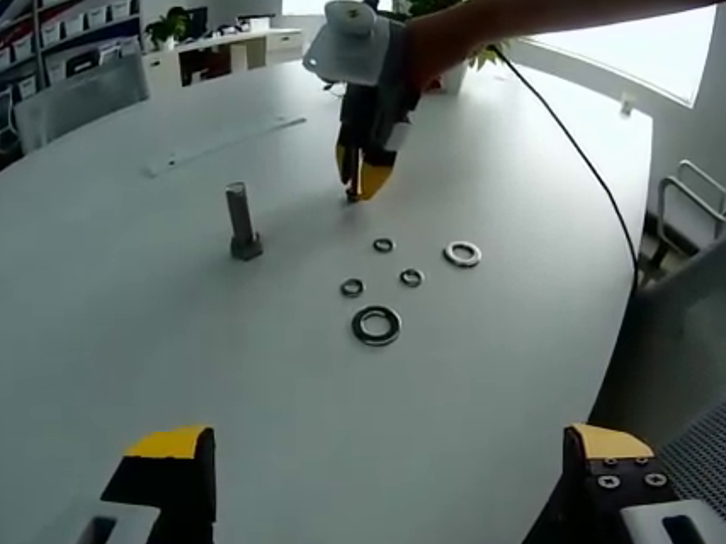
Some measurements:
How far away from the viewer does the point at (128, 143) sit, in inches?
21.9 in
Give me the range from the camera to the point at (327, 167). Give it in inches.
17.8 in
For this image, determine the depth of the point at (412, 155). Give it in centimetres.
49.1 cm
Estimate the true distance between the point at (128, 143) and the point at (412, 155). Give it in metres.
0.535 m
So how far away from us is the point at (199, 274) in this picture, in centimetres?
29.2 cm
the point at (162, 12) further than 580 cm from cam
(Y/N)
N
